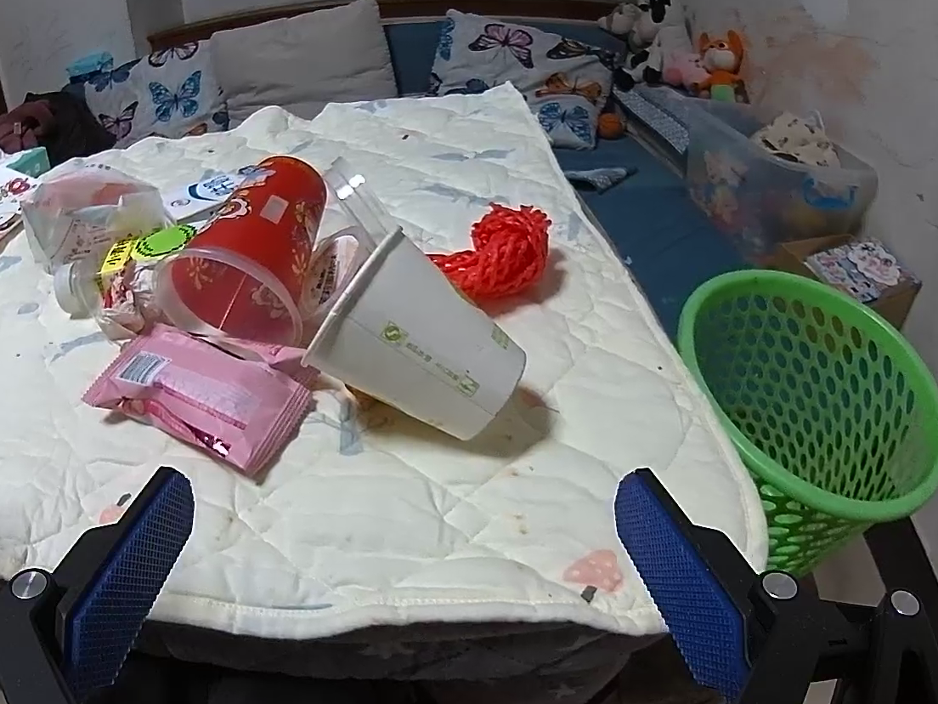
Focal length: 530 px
Q1. Measure the tipped white paper cup @ (429, 355) for me, longest side.
A1. 87 millimeters

Q2. Which is more close to camera, the storage bin @ (781, 194) or the red plastic cup @ (251, 265)?
A2. the red plastic cup

Q3. Before I do anything, I need to know how wide the tipped white paper cup @ (429, 355) is.
A3. 57 millimeters

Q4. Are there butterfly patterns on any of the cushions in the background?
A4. Yes, there are.

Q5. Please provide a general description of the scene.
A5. A gripper with two blue-padded jaws faces a surface covered with a pale quilted cloth, on which cups, wrappers, a bundle of red cord and other small items are gathered. A green perforated basket stands to the right. Cushions with butterfly prints, plush toys and a translucent storage container are visible in the background.

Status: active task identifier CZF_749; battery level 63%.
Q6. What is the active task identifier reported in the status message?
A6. The active task identifier is CZF_749.

